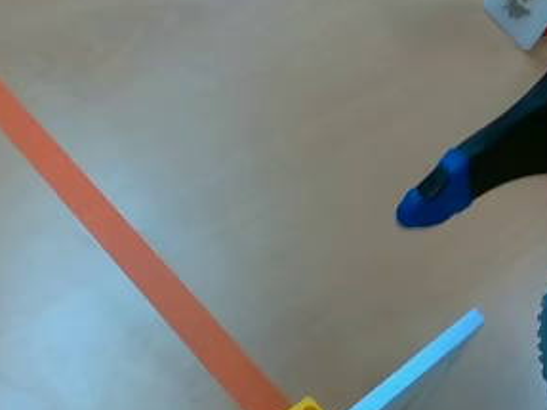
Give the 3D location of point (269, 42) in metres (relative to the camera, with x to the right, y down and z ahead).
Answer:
(-0.004, -0.099, 0.473)

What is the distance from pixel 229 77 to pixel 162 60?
4.0 centimetres

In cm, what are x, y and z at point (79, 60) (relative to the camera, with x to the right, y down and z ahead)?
(-11.1, -8.2, 42.4)

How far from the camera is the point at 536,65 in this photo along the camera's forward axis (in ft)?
1.71

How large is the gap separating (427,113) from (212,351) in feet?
0.71

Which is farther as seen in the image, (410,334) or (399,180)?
(399,180)

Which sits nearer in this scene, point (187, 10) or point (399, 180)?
point (399, 180)

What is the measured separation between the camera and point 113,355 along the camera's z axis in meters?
0.32

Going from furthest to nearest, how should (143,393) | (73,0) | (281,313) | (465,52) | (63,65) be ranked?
(465,52) > (73,0) > (63,65) > (281,313) > (143,393)

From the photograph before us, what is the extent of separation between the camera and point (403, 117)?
458 mm

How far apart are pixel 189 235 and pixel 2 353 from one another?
0.352 ft

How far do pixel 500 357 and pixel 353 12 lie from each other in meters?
0.25

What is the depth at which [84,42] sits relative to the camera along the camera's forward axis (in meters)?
0.43

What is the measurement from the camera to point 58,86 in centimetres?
40.7

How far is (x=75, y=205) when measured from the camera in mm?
360

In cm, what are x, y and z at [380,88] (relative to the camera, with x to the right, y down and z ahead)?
(6.3, -6.9, 47.0)

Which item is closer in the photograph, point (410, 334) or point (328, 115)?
point (410, 334)

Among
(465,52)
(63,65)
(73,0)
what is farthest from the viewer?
(465,52)

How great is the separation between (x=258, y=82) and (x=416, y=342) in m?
0.18

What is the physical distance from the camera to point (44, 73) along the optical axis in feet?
1.35

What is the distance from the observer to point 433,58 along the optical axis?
50.2 cm

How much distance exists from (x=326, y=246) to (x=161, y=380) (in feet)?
0.38

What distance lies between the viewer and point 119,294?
0.34 meters
